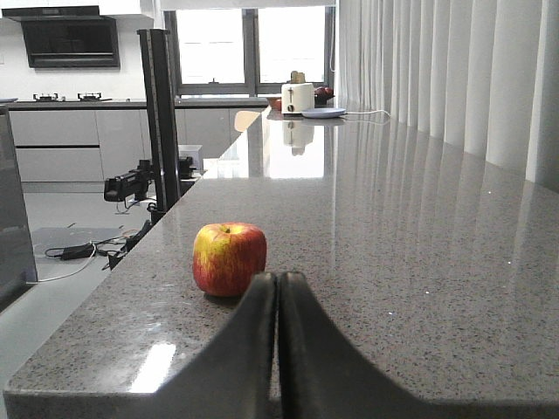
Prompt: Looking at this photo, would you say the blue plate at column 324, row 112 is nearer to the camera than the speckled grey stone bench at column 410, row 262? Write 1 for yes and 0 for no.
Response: 0

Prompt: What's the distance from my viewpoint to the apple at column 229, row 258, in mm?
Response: Roughly 391 millimeters

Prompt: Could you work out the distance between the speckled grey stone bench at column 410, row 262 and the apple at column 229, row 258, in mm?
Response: Roughly 221 millimeters

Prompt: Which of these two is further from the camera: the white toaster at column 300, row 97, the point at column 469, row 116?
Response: The white toaster at column 300, row 97

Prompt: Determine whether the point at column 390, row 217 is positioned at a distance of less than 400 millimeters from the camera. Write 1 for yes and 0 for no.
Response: 0

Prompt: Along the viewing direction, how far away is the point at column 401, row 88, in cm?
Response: Roughly 185.8 centimeters

